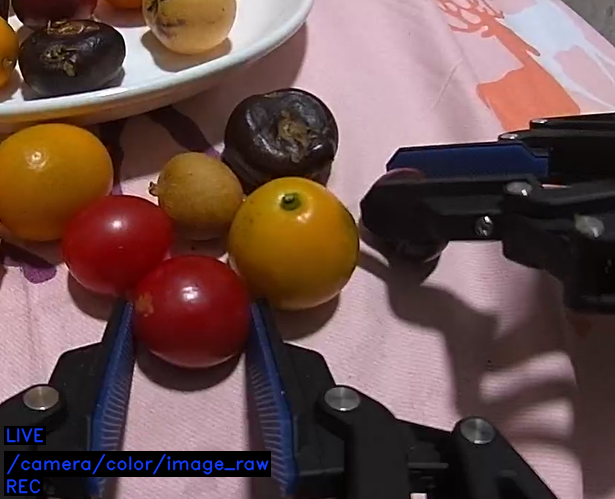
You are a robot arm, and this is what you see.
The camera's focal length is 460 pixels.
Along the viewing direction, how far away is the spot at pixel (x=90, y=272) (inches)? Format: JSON {"result_in": 4.4}
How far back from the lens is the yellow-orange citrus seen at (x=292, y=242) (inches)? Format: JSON {"result_in": 4.5}
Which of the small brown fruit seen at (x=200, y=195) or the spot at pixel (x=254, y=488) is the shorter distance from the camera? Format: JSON {"result": "spot at pixel (x=254, y=488)"}
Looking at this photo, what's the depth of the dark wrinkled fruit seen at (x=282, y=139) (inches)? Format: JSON {"result_in": 5.9}
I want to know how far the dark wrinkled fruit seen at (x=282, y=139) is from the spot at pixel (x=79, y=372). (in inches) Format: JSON {"result_in": 4.0}
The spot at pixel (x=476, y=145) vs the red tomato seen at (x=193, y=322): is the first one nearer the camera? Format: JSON {"result": false}
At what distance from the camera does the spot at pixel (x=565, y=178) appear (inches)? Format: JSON {"result_in": 6.0}
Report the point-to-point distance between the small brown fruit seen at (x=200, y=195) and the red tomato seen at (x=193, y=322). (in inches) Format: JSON {"result_in": 1.6}
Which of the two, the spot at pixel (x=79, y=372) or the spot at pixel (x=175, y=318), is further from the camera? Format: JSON {"result": "spot at pixel (x=175, y=318)"}
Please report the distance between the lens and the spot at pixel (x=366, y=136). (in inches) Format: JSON {"result_in": 7.3}
